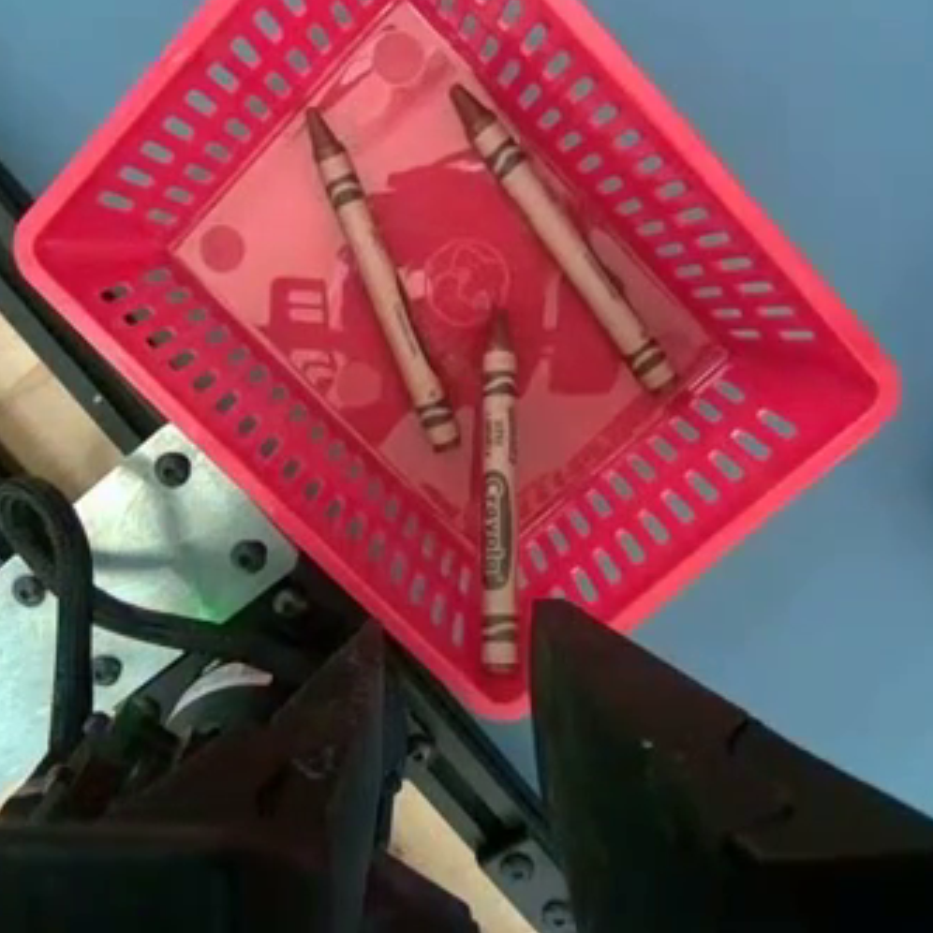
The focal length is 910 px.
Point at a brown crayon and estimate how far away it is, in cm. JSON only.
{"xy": [493, 141], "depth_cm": 22.1}
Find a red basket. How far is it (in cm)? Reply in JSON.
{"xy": [181, 248], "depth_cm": 23.6}
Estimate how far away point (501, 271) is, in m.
0.233
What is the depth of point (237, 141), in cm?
21.6
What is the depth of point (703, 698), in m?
0.078
